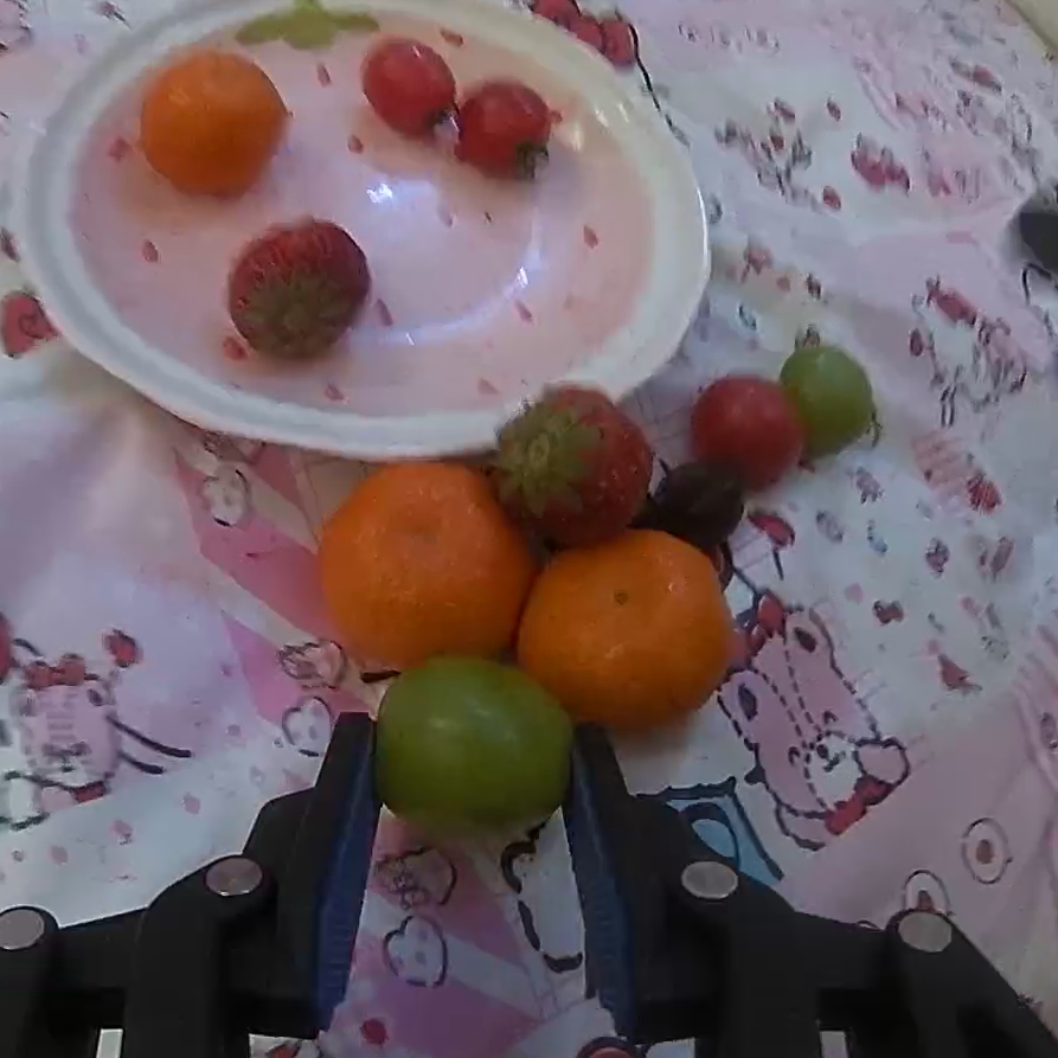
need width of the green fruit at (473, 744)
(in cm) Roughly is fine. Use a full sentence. The real width of the green fruit at (473, 744) is roughly 3 cm.
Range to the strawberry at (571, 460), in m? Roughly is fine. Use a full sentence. The distance from the camera to the strawberry at (571, 460) is 0.13 m.
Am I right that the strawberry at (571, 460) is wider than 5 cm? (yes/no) no
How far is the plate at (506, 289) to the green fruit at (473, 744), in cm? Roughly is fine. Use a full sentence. A straight line from the plate at (506, 289) to the green fruit at (473, 744) would be 14 cm long.
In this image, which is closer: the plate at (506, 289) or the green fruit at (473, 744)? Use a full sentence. Checking the plate at (506, 289) against the green fruit at (473, 744), the one with less depth is the green fruit.
